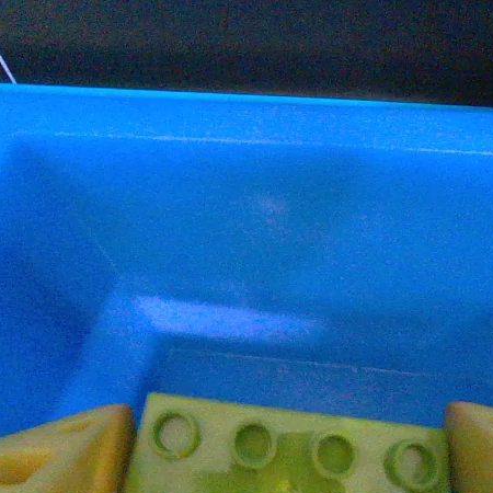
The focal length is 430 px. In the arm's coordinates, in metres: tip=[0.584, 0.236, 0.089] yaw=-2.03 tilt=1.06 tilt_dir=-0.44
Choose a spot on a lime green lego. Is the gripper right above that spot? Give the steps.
Lime green lego: at (285, 466)
Going straight down, the gripper lands at: (287, 426)
Error right in the picture ≈ 0.000 m
Error up in the picture ≈ -0.009 m
Picture right, in the arm's axes = (cos(yaw), sin(yaw)) = (cos(-2.03), sin(-2.03)) = (-0.443, -0.896)
Picture up, in the arm's axes = (-sin(yaw), cos(yaw)) = (0.896, -0.443)
Move = error right × picture right + error up × picture up = 0.000 × (-0.443, -0.896) + (-0.009) × (0.896, -0.443) = (-0.008, 0.004) m
New position = tip + move = (0.584, 0.236) + (-0.008, 0.004) = (0.576, 0.240) m
Length of the move = √((-0.008)² + 0.004²) = 0.009 m
Lined up (within 0.02 m)? 0.009 < 0.02, so yes
